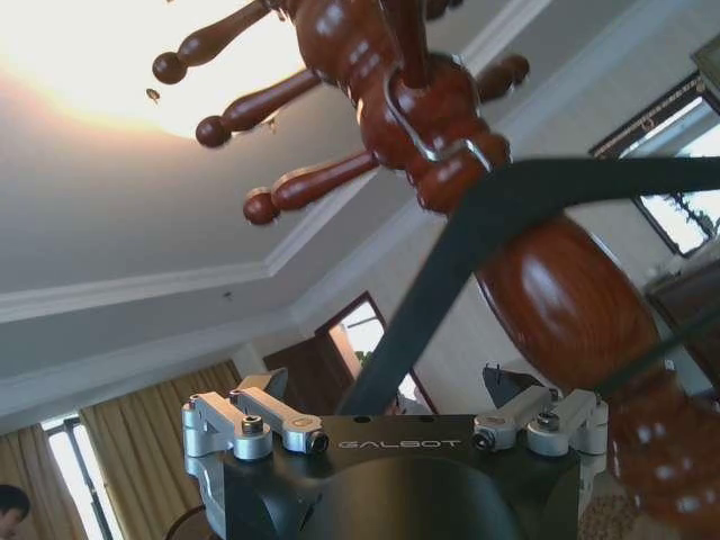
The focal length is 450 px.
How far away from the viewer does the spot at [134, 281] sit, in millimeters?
2952 millimeters
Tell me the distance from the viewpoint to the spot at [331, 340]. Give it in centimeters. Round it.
493 centimeters
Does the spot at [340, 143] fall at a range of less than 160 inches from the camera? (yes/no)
Yes
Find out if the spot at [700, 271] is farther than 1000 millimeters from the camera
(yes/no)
Yes
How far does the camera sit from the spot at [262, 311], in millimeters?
4616 millimeters
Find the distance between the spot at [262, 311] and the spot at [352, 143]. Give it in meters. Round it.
2.34 meters
